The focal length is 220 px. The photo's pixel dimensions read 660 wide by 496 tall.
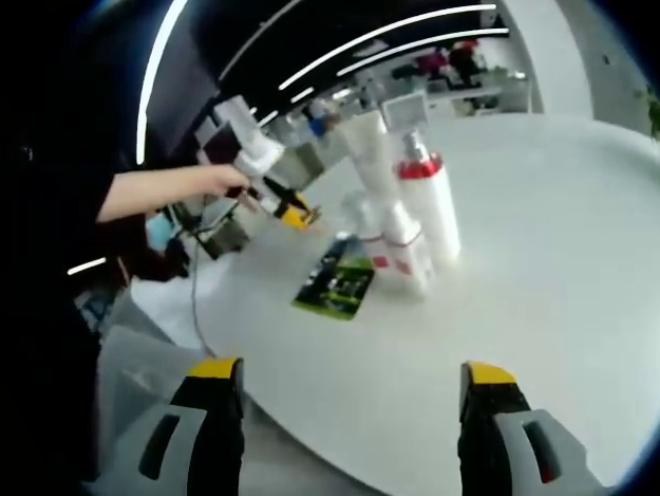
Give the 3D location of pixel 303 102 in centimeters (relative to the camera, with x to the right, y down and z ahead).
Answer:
(-58.7, -300.0, 387.8)

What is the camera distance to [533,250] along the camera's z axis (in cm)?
17.9

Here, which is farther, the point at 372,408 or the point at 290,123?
the point at 290,123

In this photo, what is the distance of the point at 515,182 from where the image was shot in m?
0.278

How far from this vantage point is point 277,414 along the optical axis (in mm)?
188

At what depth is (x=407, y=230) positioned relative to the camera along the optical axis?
0.583ft

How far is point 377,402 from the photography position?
158 millimetres

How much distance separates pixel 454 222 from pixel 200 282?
60.4 cm

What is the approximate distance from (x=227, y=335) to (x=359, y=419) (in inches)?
11.07

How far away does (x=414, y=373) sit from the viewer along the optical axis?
163 millimetres

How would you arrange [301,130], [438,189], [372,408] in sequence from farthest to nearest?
[301,130] → [438,189] → [372,408]

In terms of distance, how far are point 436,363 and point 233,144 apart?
2.588 ft

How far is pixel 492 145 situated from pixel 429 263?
481 millimetres

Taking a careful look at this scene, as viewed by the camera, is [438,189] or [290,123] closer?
[438,189]

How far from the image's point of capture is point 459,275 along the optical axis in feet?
0.711

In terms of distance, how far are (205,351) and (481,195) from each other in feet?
1.833

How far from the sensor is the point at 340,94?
11.864 ft

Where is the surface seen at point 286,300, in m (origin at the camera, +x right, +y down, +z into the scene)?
(-0.068, 0.082, 0.339)

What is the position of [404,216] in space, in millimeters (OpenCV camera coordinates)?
(61, -27, 176)

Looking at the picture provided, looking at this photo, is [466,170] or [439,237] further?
[466,170]

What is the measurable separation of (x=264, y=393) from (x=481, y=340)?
0.240m

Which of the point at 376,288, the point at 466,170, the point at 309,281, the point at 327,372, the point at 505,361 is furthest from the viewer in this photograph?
the point at 466,170

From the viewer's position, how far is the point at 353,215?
0.208 m
